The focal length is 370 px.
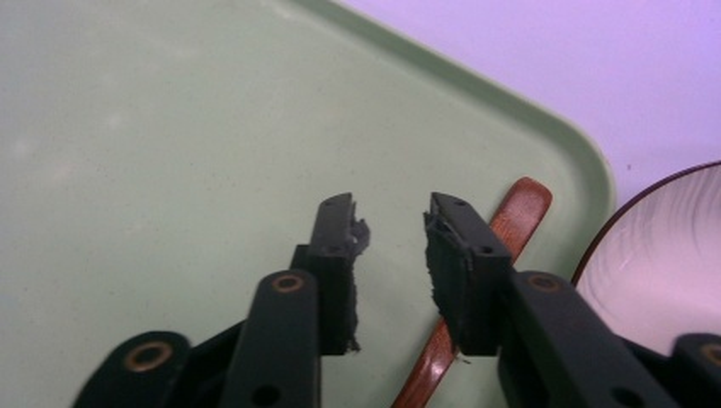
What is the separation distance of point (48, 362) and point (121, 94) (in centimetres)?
12.0

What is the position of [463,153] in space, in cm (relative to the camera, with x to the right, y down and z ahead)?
(4.5, -2.2, 16.2)

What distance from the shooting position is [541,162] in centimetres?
15.9

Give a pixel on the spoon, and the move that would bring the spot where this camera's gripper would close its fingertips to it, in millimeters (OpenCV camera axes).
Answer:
[522,215], offset (55, -2, 33)

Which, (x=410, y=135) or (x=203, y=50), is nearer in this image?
(x=410, y=135)

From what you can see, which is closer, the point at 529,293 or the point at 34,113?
the point at 529,293

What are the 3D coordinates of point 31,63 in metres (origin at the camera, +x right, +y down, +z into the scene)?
(-0.168, -0.071, 0.188)

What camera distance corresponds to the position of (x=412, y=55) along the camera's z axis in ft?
0.58

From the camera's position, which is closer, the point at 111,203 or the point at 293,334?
the point at 293,334

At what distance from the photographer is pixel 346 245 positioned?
0.08 m

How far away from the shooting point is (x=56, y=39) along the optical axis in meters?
0.19

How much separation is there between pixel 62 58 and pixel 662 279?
288mm

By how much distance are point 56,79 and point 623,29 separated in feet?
0.95

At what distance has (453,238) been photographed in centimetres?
8.3

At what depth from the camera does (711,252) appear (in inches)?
5.38

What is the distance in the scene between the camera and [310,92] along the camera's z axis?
0.18 m

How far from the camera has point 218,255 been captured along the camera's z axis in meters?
0.15

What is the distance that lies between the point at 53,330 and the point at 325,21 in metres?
0.18
